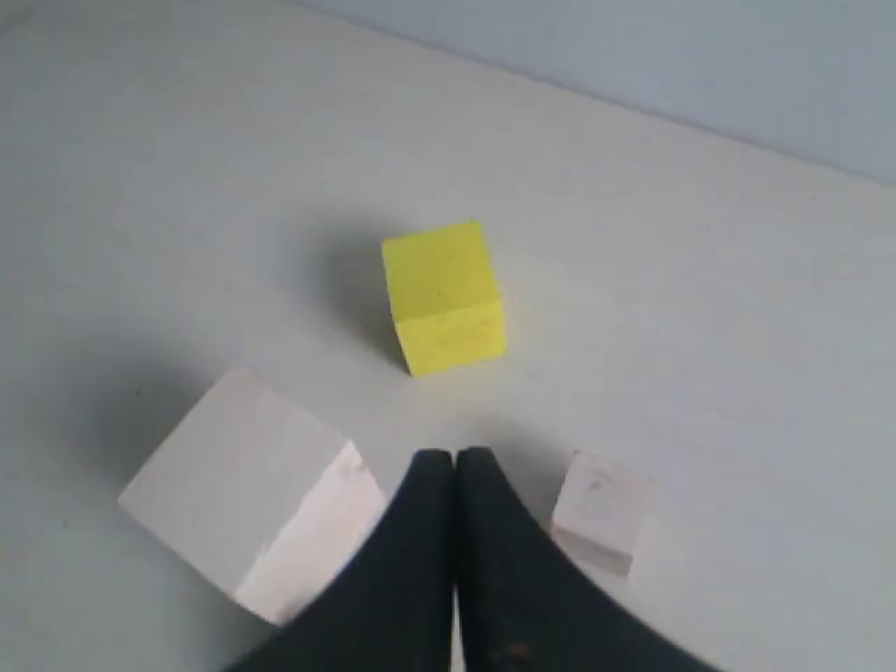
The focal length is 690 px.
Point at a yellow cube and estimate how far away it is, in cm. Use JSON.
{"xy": [444, 294], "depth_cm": 37.9}
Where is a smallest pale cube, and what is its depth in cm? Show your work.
Position in the image: (602, 511)
Edge pixels: (559, 502), (641, 525)
Apparent size = √((641 − 559)² + (525 − 502)²) = 85 px
Actual size ≈ 3.9 cm
Depth = focal length × actual size ÷ apparent size = 690 × 3.9 ÷ 85 = 31.7 cm
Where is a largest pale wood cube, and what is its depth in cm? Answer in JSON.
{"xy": [245, 483], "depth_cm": 31.5}
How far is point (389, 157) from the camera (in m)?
0.532
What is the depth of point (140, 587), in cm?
38.0
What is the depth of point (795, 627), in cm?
32.8
